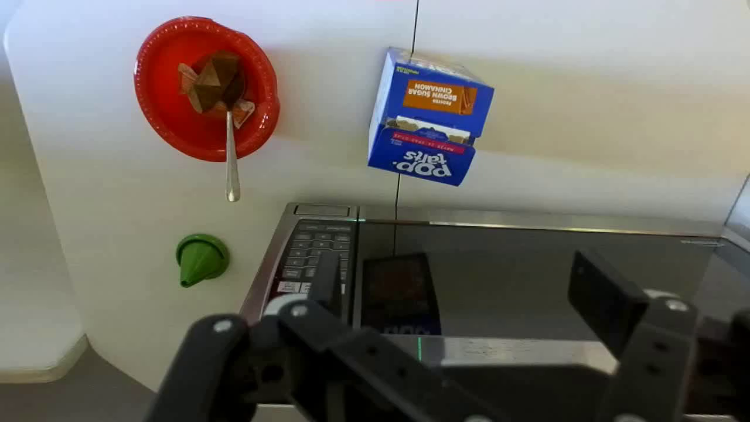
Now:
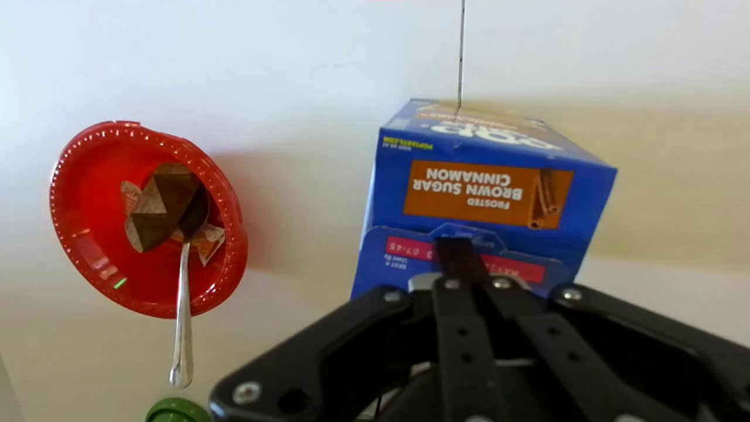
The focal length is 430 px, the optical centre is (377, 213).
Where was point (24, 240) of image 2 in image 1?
[85, 107]
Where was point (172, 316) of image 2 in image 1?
[220, 159]
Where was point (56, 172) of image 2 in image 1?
[142, 54]
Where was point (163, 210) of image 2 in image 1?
[217, 83]
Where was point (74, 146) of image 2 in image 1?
[158, 35]
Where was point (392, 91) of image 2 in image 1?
[374, 14]
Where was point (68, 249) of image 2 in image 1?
[145, 109]
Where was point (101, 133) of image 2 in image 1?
[184, 24]
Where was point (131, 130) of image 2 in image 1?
[207, 24]
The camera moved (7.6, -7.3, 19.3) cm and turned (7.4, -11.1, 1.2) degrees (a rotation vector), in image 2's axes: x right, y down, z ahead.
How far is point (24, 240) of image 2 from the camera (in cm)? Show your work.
In image 1: (85, 107)
Lens distortion: small
Corrected for the turn = (85, 107) rotated by (-7.4, 11.1, -1.2) degrees = (197, 177)
Parallax in x = 197 - 24 = 173 px
Pixels from centre = 197 - 377 = -180 px
Depth = (focal length * move right - pixels from centre * move ahead) / parallax = (430 * 7.6 - (-180) * 19.3) / 173 = (3268 - (-3474)) / 173 = 6742 / 173 = 39.0 cm
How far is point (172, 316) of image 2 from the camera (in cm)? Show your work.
In image 1: (220, 159)
Lens distortion: small
Corrected for the turn = (220, 159) rotated by (-7.4, 11.1, -1.2) degrees = (310, 219)
Parallax in x = 310 - 172 = 138 px
Pixels from centre = 310 - 377 = -67 px
Depth = (focal length * move right - pixels from centre * move ahead) / parallax = (430 * 7.6 - (-67) * 19.3) / 138 = (3268 - (-1293.1)) / 138 = 4561.1 / 138 = 33.1 cm
